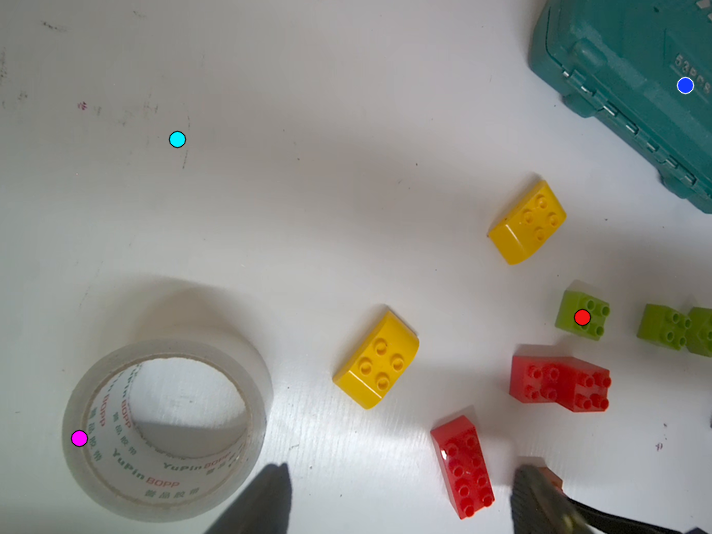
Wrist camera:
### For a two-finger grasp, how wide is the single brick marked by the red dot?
~0.037 m

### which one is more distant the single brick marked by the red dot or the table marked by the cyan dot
the single brick

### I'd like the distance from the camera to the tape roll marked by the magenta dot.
~0.169 m

